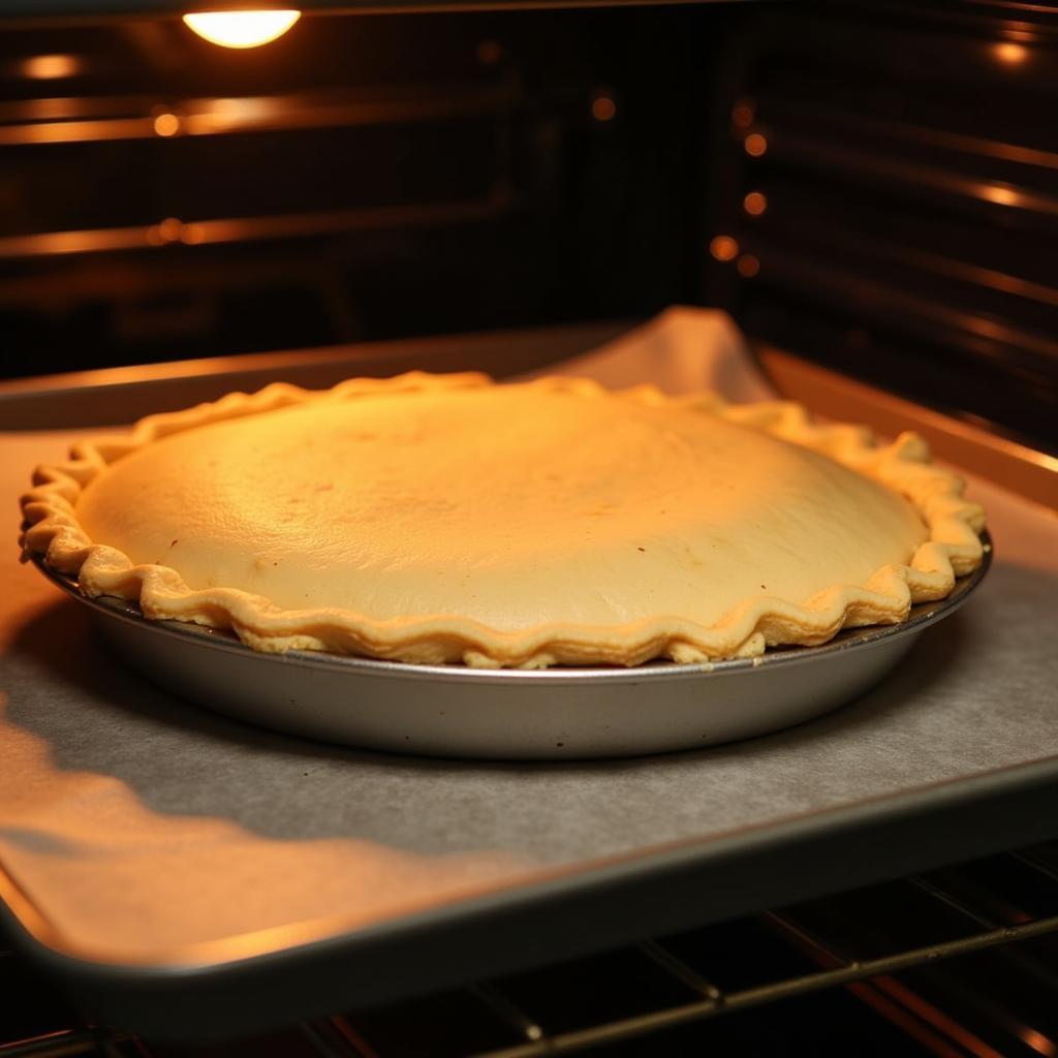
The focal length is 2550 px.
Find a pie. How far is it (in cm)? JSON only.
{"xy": [503, 521], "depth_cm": 65.5}
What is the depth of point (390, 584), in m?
0.628
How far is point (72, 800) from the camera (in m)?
0.607
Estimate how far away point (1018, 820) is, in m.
0.609
